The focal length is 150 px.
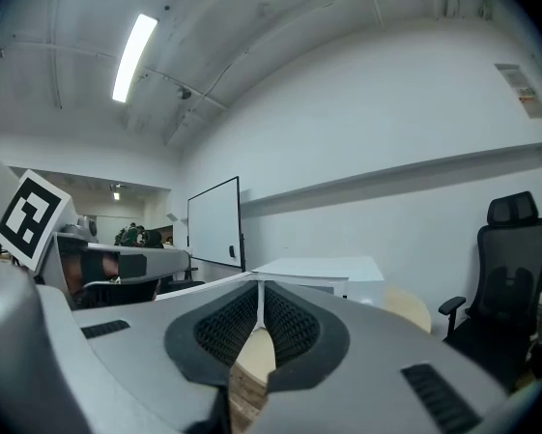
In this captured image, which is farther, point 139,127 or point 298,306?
point 139,127

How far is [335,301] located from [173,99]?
294.2cm

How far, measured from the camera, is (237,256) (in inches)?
51.73

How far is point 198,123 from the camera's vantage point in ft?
7.061

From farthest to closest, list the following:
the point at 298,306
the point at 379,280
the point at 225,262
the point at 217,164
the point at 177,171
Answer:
the point at 177,171 → the point at 217,164 → the point at 225,262 → the point at 379,280 → the point at 298,306

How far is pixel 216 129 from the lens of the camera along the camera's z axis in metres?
1.986

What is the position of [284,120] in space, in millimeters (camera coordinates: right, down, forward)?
(139, -943, 1267)

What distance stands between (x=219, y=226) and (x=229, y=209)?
23.8 centimetres

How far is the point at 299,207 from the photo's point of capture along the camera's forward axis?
1301 millimetres

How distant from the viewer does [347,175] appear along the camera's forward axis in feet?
3.104

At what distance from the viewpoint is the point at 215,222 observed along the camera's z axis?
1561 mm

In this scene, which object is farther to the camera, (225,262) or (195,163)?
(195,163)

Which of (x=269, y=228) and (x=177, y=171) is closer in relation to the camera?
(x=269, y=228)

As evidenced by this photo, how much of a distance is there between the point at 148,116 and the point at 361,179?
3.384 metres

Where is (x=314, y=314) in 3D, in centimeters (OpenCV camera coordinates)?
(2.2, 4.9, 6.4)

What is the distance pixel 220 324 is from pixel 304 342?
0.151 ft

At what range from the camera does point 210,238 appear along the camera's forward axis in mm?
1621

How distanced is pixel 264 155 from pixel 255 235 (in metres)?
0.855

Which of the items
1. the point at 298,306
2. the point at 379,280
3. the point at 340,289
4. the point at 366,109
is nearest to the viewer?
the point at 298,306

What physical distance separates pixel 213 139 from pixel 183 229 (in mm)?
1694

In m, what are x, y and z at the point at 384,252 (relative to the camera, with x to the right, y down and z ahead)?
(0.805, 0.257, 0.886)

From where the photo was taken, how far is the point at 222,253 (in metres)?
1.456

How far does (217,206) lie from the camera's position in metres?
1.560
